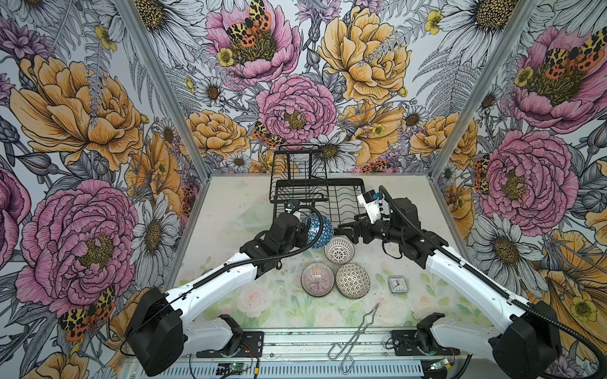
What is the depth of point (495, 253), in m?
0.877
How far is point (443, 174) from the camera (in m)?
1.214
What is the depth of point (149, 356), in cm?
40.5
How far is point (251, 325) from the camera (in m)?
0.794
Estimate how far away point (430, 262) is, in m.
0.547
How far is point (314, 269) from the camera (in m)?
0.870
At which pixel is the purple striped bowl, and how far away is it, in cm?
(317, 279), 86.7 cm
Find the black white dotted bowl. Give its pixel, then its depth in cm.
(352, 281), 85.8 cm
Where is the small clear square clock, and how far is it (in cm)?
(398, 285), 85.8 cm
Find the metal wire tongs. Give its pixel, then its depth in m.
(345, 348), 0.750 m
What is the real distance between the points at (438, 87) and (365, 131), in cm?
32.0
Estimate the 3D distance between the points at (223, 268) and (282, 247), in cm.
16.2
